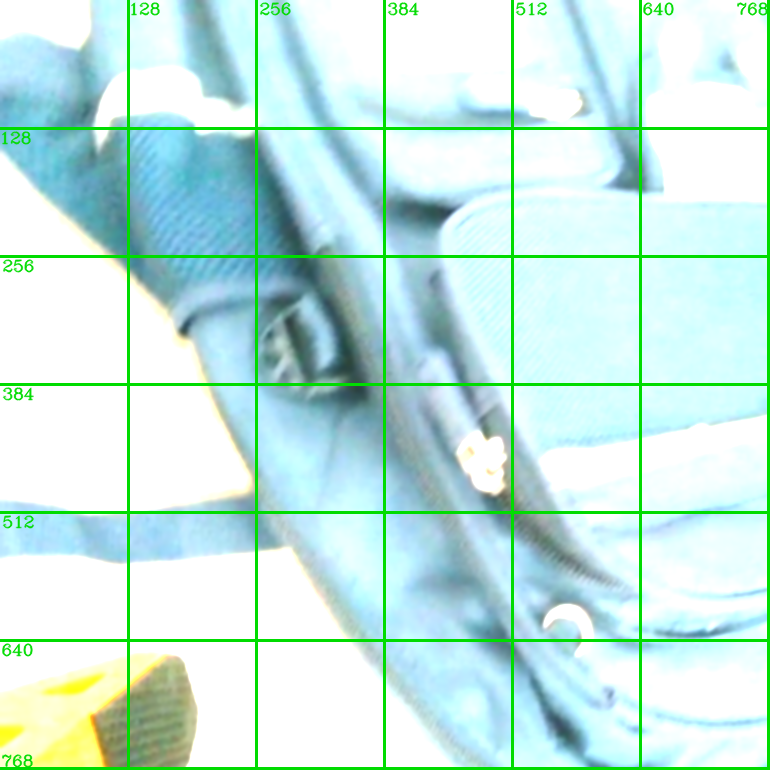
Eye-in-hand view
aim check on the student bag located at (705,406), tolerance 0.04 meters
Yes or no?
no
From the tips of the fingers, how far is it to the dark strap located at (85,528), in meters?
about 0.194 meters
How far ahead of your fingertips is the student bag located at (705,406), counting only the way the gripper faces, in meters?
about 0.152 meters
